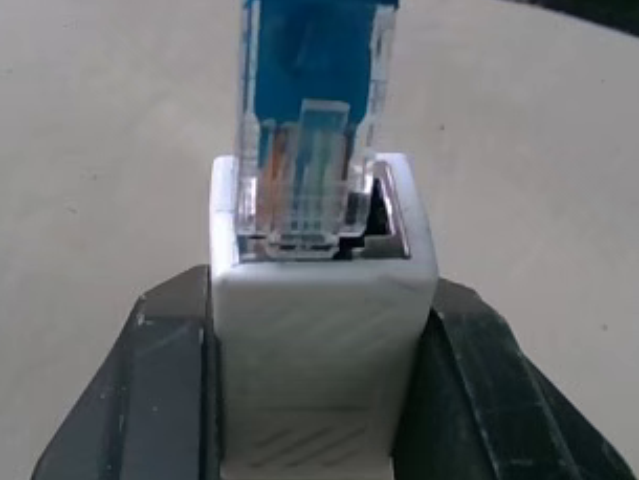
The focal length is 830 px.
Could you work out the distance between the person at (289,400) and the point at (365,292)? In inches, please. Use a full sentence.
I don't see the person anywhere in the frame.
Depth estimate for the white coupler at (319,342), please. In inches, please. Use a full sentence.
The camera is separated from the white coupler at (319,342) by 3.1 inches.
